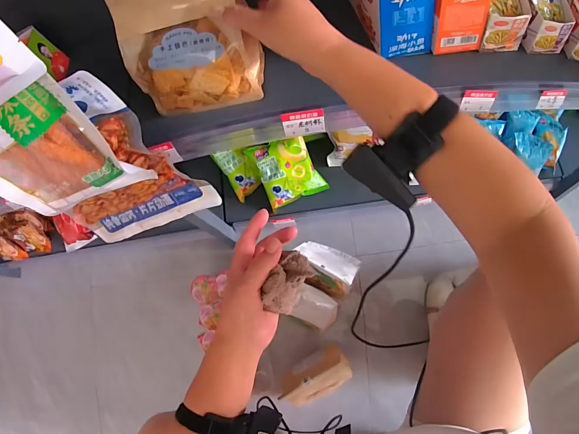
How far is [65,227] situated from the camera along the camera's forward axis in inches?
33.14

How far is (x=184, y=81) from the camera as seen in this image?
380 mm

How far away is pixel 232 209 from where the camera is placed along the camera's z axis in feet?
2.781

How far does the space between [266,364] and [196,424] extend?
549 mm

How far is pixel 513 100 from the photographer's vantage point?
1.253ft

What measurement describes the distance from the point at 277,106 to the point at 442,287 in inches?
23.69

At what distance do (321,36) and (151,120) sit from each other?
282 mm

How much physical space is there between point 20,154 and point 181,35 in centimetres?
20.7

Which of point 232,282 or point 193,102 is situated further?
point 193,102

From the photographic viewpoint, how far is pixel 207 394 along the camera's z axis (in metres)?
0.342

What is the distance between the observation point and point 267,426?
34.9 cm

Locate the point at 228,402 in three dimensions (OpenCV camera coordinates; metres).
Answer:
(-0.060, 0.199, 0.346)

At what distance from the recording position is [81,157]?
0.300m

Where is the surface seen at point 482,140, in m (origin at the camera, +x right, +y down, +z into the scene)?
(0.153, -0.061, 0.248)

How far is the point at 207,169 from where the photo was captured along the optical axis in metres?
0.821

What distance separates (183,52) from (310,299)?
0.476m

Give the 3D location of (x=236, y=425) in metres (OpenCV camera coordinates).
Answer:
(-0.051, 0.227, 0.342)

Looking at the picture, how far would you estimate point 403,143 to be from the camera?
27.4cm

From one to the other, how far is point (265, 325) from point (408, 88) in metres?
0.278
